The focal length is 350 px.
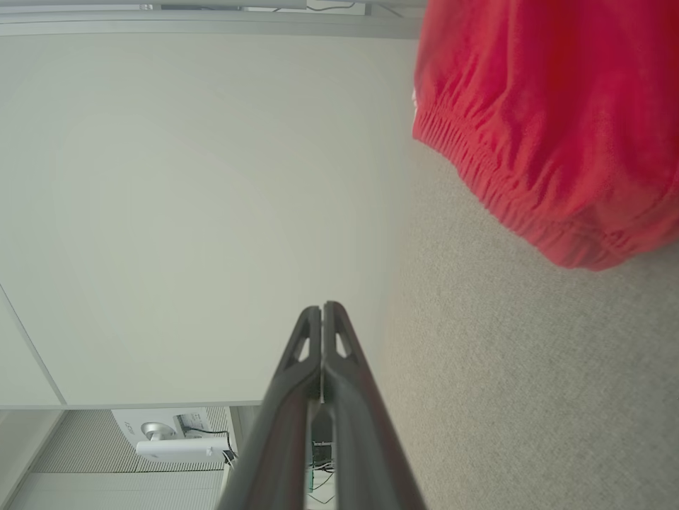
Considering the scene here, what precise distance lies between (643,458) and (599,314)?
58 mm

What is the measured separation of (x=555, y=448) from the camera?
0.185m

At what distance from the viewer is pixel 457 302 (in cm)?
28.8

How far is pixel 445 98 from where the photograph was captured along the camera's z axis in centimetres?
14.8

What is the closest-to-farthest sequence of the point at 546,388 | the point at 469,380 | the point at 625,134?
the point at 625,134 < the point at 546,388 < the point at 469,380

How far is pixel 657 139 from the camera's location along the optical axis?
96 mm

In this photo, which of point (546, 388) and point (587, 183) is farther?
point (546, 388)

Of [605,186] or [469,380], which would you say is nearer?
[605,186]

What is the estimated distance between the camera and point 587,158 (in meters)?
0.107

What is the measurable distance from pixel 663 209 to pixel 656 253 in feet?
0.145

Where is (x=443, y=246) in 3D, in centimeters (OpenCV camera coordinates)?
(9.3, -0.8, 31.9)

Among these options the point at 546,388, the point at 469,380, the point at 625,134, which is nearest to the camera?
the point at 625,134

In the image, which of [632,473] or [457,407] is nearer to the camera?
[632,473]

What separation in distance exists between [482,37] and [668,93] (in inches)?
2.55

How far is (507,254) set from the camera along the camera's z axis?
22.1 cm

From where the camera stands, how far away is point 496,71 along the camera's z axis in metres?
0.127

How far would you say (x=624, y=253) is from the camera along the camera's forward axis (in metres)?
0.115

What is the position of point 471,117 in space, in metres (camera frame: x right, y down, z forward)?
(0.051, -0.053, 0.136)

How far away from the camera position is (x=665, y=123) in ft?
0.308

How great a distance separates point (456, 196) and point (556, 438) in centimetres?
18.0

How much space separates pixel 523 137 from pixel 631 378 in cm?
11.0

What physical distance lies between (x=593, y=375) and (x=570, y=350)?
0.61 inches

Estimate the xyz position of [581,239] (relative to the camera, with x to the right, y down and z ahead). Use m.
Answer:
(0.080, -0.005, 0.118)
